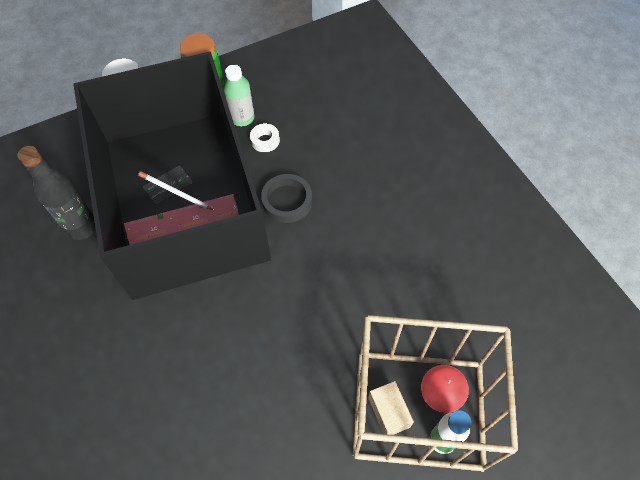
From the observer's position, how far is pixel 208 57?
1.11m

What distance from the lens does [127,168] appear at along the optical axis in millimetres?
1187

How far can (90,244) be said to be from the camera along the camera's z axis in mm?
1106

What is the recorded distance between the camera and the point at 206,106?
122.2 cm

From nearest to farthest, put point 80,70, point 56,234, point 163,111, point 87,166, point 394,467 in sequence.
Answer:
1. point 394,467
2. point 87,166
3. point 56,234
4. point 163,111
5. point 80,70

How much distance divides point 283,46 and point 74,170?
543 mm

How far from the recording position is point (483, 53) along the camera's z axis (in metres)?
2.58

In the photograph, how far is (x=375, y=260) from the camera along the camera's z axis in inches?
42.62

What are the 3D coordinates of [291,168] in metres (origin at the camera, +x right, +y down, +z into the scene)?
(-0.058, -0.146, 1.186)

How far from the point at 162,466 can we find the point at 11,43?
7.964 ft

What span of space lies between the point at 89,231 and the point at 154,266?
8.53 inches

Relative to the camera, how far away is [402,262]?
1.08m

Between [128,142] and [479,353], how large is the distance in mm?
814

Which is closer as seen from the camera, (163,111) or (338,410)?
(338,410)

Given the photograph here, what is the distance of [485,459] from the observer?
0.90 meters

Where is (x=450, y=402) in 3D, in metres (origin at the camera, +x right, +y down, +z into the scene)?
(0.201, 0.250, 0.898)

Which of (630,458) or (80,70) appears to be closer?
(630,458)

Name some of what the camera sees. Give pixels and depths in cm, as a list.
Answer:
- card [170, 178]: 117.3 cm
